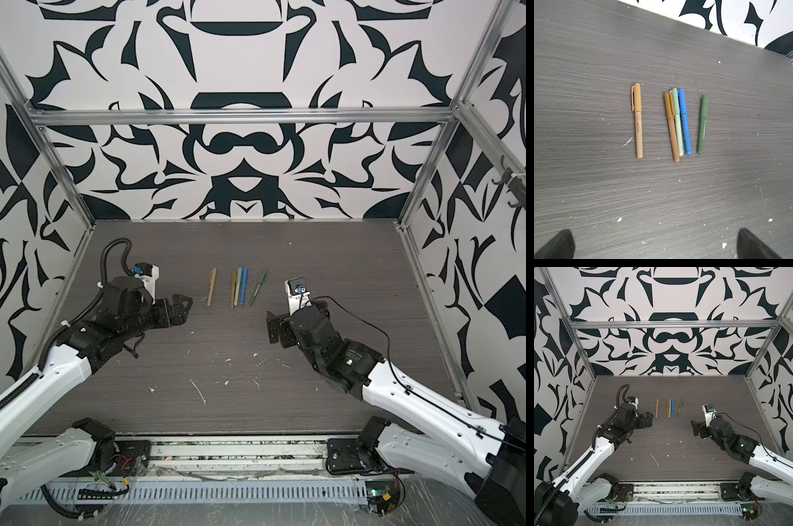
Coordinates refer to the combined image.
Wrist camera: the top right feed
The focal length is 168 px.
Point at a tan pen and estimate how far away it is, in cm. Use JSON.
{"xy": [637, 122], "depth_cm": 30.1}
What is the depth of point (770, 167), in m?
0.410
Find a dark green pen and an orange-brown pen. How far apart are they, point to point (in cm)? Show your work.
Dark green pen: at (702, 124), depth ≈ 35.9 cm
Orange-brown pen: at (671, 130), depth ≈ 32.6 cm
Gap in the image plane ≈ 7.0 cm
Depth gap = 35.9 - 32.6 = 3.3 cm
Distance = √(gap in the image plane² + depth gap²) = √(7.0² + 3.3²) = 7.7 cm
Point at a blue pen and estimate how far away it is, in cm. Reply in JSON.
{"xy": [684, 122], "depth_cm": 34.3}
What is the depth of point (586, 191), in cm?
24.5
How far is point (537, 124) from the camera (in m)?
0.249
